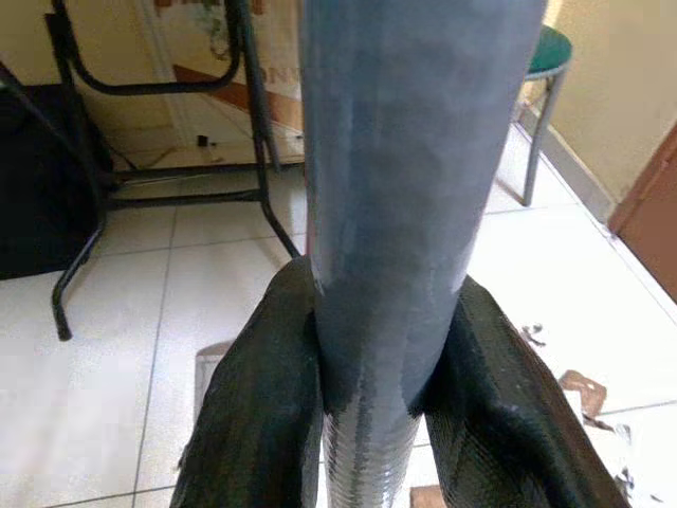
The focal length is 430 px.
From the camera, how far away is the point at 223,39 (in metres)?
1.132

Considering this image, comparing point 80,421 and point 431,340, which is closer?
point 431,340

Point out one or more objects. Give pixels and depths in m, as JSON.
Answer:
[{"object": "pole", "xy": [413, 159], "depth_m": 0.050}]

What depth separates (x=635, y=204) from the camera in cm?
100.6

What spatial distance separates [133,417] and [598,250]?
1.095 meters

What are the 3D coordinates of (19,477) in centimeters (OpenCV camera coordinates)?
(-54.1, 38.8, 73.3)

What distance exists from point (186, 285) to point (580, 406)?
2.755ft

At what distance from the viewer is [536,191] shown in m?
1.195

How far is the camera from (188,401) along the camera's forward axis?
807mm

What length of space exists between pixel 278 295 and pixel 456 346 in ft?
0.097

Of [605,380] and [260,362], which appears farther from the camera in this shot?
[605,380]

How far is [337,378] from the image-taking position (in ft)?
0.221

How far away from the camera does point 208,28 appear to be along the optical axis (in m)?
1.104

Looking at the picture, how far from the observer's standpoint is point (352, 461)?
0.089 meters

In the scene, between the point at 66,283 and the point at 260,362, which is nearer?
the point at 260,362

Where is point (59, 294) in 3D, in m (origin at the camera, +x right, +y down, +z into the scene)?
(-0.561, 0.090, 0.862)

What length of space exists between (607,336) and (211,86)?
95.9 cm

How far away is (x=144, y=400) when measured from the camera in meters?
0.812
